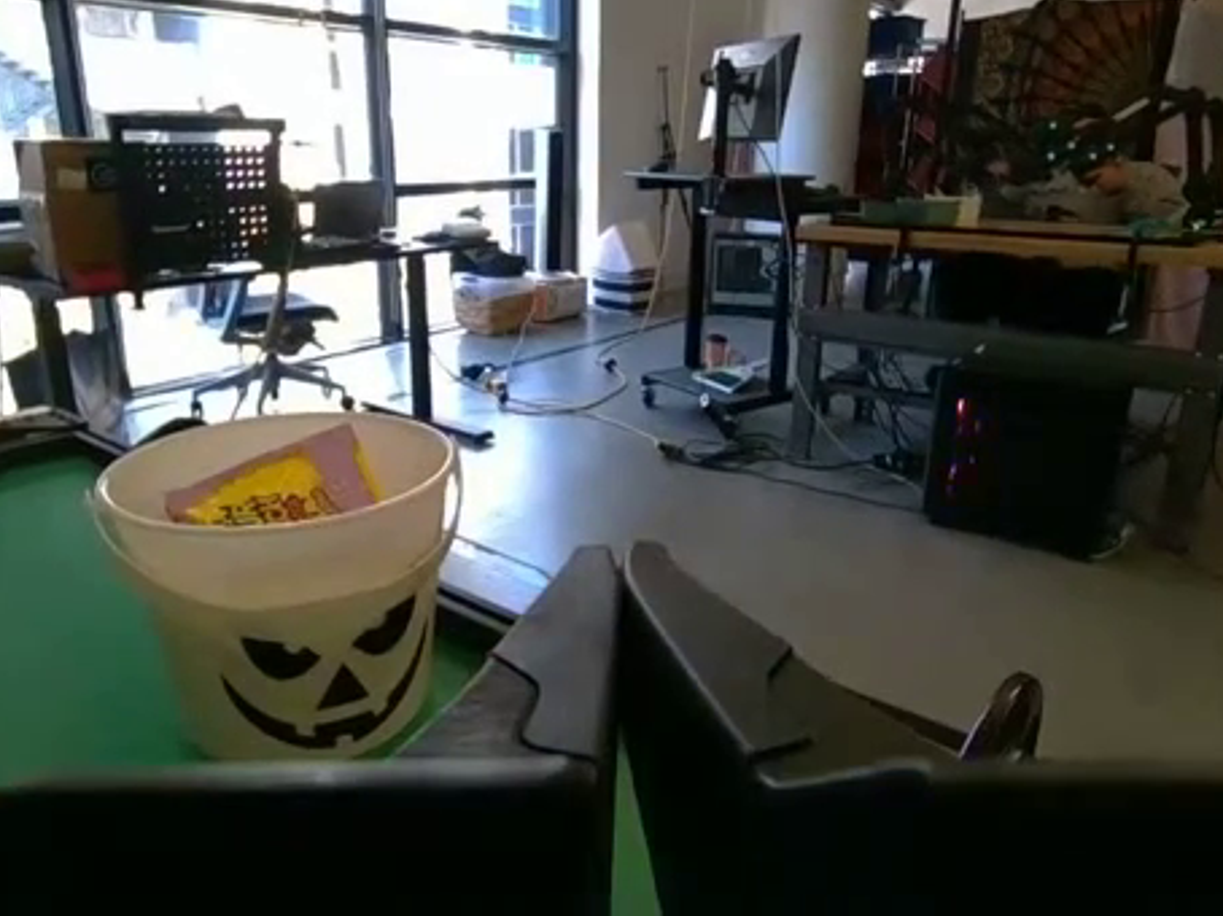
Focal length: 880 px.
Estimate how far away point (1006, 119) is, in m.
3.068
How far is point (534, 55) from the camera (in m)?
5.372
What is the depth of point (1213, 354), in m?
2.374
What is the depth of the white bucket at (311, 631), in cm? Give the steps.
True size: about 11.9 cm
Edges: (133, 584), (437, 584)
Size in pixels = 437 - 133 = 304 px
Depth = focal length * true size / size in pixels = 880 * 11.9 / 304 = 34.4 cm
